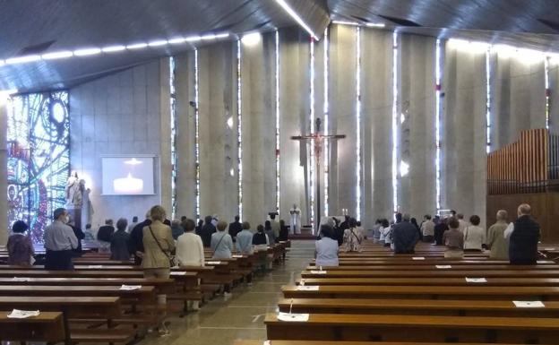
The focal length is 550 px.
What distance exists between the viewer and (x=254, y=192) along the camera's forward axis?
2192cm

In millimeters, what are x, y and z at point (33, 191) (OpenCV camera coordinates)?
(-7472, 572, 16797)

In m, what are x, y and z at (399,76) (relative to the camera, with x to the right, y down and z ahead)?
(4.39, -3.49, 20.16)

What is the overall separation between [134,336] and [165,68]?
1404 centimetres

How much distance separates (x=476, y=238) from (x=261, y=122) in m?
13.8

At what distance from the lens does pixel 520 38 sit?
13.7 metres

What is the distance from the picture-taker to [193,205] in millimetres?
19438

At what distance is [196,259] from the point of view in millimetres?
7480

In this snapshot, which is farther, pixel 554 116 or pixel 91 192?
pixel 91 192

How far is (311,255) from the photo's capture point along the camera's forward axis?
16203 millimetres

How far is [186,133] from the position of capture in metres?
19.2

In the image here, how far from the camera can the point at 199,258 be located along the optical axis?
747cm

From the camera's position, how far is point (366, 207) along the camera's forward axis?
2109cm

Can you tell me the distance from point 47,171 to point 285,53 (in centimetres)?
1052

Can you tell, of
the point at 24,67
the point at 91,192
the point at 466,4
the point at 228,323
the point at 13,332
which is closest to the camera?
the point at 13,332

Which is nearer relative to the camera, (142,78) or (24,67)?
(24,67)

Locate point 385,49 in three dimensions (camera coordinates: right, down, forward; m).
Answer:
(3.97, -4.59, 20.67)

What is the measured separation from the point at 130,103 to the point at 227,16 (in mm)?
4670

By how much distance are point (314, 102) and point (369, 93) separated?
2858mm

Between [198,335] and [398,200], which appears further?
[398,200]

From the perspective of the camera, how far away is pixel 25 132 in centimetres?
1680

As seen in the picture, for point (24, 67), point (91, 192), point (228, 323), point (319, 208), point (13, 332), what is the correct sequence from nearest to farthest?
point (13, 332) < point (228, 323) < point (24, 67) < point (91, 192) < point (319, 208)

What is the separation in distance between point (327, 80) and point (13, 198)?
1274 centimetres
